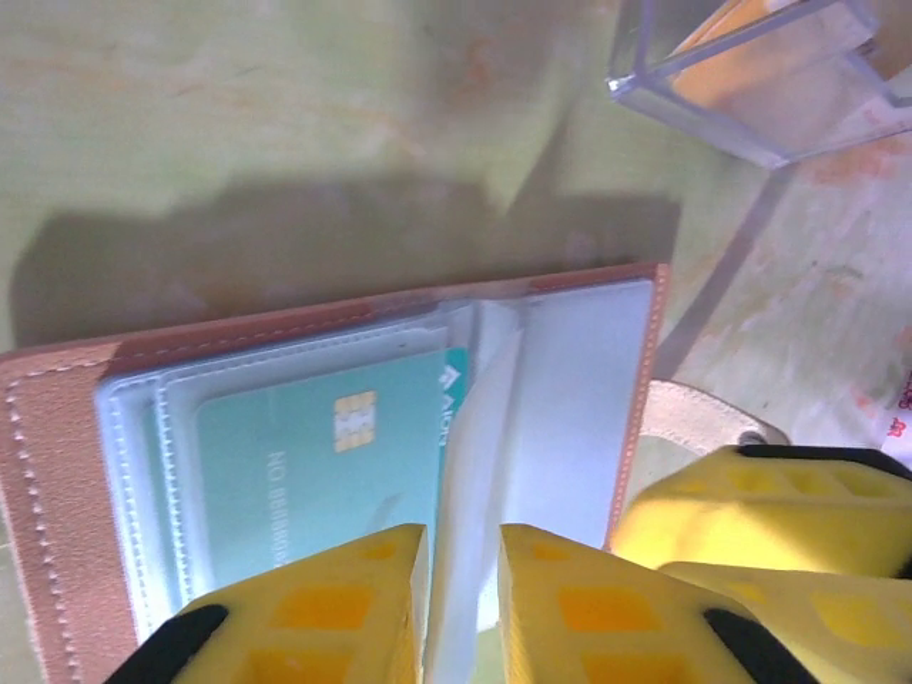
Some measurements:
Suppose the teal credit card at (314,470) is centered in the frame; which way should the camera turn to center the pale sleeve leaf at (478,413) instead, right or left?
right

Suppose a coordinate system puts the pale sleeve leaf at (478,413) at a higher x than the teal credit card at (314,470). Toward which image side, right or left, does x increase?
right

